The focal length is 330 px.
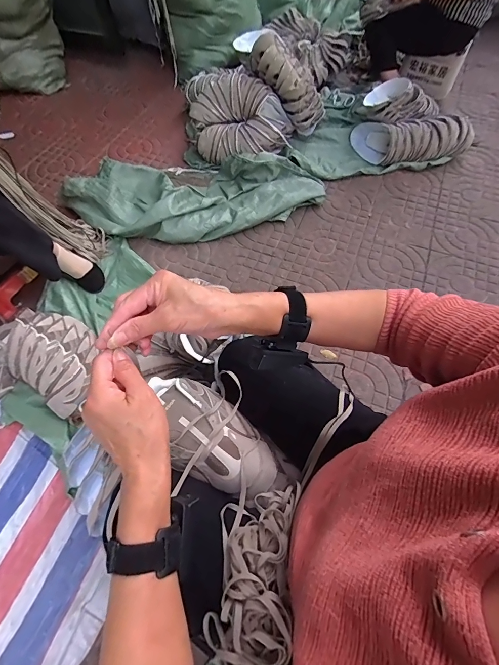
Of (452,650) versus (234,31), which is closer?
(452,650)

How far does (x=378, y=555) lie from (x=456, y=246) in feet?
4.120

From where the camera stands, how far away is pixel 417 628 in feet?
0.576

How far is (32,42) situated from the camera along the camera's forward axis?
148.8 cm

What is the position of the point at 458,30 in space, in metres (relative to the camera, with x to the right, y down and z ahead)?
(0.823, -1.188, 1.223)

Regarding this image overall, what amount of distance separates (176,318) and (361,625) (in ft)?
0.881

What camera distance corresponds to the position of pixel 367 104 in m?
1.373

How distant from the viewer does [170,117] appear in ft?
5.206

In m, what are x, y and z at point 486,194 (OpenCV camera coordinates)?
(0.963, -0.564, 1.283)

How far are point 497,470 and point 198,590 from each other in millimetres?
419

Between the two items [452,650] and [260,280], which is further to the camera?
[260,280]

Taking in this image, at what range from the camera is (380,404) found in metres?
0.913

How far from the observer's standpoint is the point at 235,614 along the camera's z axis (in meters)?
0.396

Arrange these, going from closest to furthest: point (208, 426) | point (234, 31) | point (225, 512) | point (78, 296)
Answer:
point (225, 512), point (208, 426), point (78, 296), point (234, 31)

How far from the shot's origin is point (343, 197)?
1.332 m

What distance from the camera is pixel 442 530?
0.685 feet

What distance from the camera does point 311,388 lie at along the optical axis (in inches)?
22.36

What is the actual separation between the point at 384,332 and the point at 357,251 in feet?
2.963

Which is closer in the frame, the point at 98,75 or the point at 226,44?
the point at 226,44

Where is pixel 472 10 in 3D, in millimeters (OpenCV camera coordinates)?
(845, -1215, 1173)

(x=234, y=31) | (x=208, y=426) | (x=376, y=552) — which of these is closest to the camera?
(x=376, y=552)

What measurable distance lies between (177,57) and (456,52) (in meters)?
1.271

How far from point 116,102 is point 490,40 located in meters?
1.950
